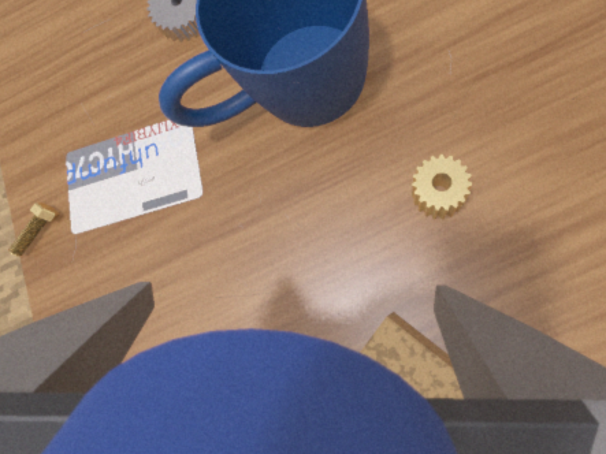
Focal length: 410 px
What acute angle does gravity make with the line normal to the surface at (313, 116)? 81°
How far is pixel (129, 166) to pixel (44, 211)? 0.05 m
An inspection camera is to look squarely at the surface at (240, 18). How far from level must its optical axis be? 4°
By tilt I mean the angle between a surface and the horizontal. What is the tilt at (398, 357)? 0°
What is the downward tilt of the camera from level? 72°
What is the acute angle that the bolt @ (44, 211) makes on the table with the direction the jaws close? 56°
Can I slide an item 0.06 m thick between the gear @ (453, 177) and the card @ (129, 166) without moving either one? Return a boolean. true
